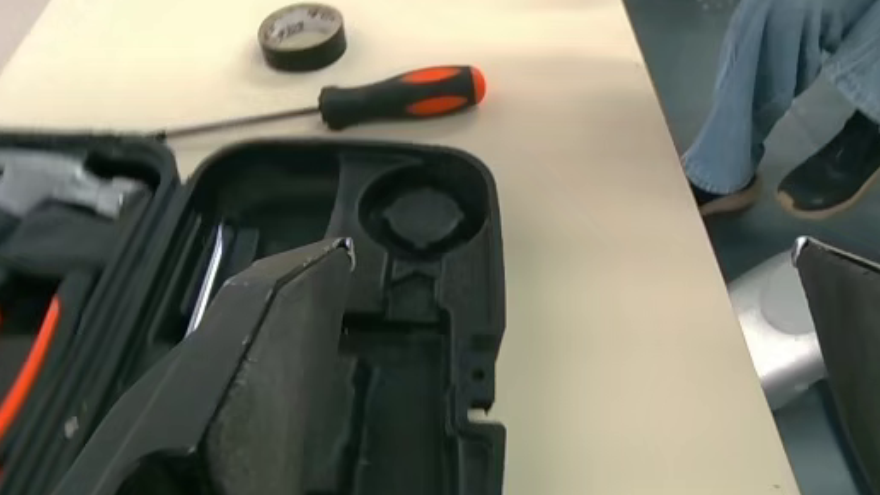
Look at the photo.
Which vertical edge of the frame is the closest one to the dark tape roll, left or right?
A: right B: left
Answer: B
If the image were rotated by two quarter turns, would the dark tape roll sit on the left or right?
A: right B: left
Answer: A
